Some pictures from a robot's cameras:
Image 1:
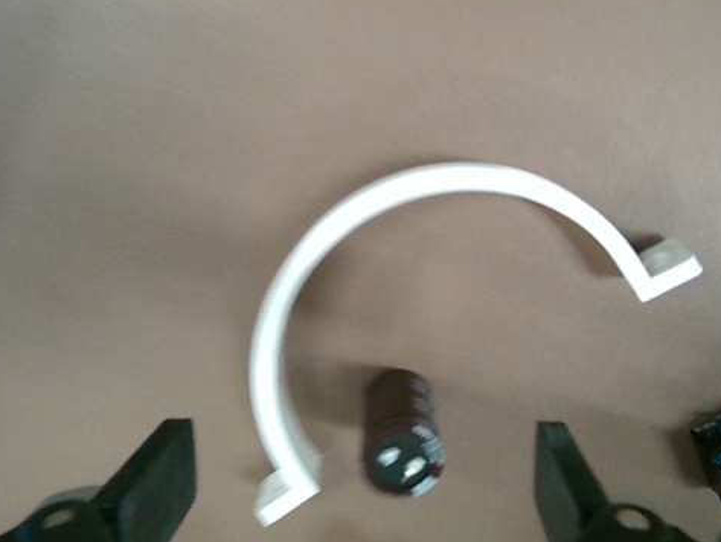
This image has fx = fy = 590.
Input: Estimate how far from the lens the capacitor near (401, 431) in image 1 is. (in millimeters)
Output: Roughly 204 mm.
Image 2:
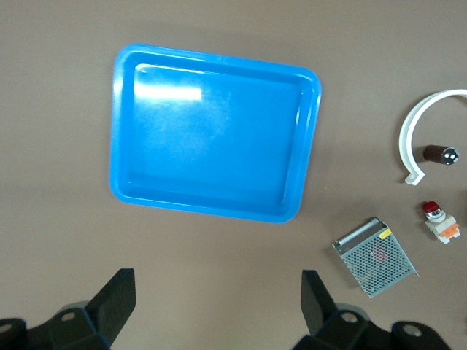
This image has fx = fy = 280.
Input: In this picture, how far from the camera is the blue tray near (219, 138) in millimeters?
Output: 498 mm or so.
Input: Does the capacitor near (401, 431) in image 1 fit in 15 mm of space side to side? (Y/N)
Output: N
